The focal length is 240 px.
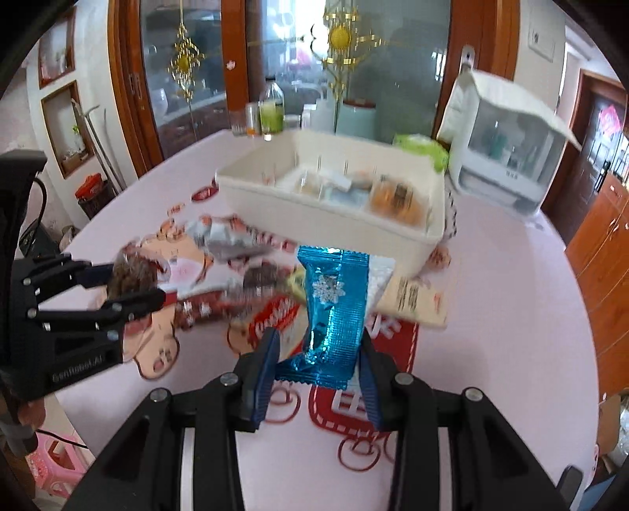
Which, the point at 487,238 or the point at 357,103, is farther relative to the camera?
the point at 357,103

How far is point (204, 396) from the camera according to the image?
0.206ft

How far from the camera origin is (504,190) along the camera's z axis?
39.8 centimetres

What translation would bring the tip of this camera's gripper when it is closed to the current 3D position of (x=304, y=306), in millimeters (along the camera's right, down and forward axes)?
(-12, 2, 131)

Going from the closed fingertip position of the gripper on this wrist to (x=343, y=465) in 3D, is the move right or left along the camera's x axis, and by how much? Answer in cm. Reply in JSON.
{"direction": "right", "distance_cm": 2.4}

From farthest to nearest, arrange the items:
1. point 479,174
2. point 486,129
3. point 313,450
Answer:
point 479,174, point 486,129, point 313,450

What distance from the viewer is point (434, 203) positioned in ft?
1.060

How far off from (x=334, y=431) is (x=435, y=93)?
0.763m

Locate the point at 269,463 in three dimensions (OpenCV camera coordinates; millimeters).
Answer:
(-42, 174, 163)

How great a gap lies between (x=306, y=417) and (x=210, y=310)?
0.502 feet

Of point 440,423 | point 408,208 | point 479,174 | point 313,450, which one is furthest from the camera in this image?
point 479,174

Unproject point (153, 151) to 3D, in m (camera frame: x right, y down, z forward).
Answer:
(-0.888, -0.652, 0.977)

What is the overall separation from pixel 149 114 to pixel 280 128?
2.751 ft

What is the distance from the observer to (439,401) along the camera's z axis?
6.4 centimetres

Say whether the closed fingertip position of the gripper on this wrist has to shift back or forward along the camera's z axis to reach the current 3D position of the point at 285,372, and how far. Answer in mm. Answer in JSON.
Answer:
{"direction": "back", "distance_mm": 31}

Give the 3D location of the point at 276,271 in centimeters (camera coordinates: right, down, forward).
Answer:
(-4.5, 0.1, 27.6)

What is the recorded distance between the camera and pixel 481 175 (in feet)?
1.301

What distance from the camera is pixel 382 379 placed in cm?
7.5

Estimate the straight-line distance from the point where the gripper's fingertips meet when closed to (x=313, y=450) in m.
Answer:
0.134

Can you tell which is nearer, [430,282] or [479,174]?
[430,282]

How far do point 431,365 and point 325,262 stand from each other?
0.197 metres

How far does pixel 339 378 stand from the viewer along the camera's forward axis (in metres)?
0.097

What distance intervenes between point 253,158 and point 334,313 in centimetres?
35.6

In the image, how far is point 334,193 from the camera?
0.362 m

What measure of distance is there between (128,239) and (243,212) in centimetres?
24.7

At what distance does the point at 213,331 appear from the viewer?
248mm

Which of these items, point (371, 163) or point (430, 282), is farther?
point (371, 163)
